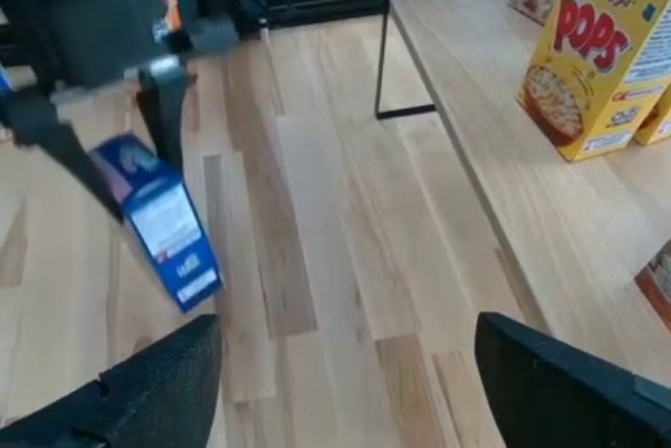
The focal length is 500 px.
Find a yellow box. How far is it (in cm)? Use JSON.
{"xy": [633, 14], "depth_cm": 26.3}
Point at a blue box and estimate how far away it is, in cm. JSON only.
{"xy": [144, 179], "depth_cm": 31.1}
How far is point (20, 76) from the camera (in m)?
0.66
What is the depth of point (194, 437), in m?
0.09
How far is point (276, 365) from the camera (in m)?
0.42
